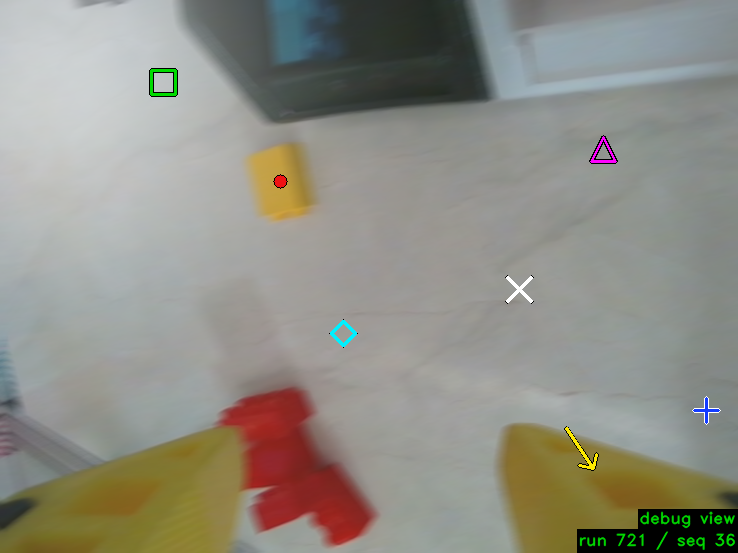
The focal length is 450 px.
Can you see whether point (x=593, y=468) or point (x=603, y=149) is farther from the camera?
point (x=603, y=149)

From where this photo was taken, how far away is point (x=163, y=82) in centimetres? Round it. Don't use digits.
thirty-two centimetres

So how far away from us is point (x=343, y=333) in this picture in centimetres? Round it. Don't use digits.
twenty-nine centimetres

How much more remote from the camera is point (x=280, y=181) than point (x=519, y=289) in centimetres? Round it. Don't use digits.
four centimetres

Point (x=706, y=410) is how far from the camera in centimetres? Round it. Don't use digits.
twenty centimetres

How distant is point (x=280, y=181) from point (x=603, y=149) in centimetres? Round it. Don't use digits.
seventeen centimetres

